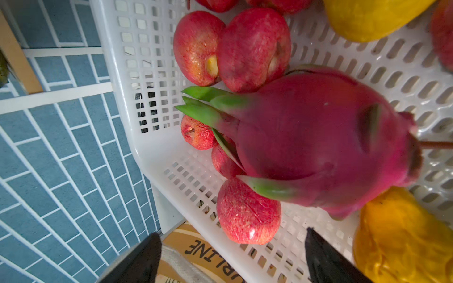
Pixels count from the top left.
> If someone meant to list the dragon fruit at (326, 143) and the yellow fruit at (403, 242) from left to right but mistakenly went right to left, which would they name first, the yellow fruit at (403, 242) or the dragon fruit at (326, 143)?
The yellow fruit.
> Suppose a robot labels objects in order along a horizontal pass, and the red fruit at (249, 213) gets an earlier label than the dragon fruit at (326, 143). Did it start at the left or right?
Left.
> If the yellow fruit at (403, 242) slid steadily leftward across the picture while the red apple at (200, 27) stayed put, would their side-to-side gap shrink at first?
Yes.
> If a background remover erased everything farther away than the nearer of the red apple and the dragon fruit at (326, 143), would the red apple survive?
No.
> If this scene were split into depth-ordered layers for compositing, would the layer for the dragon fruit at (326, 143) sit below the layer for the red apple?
No.
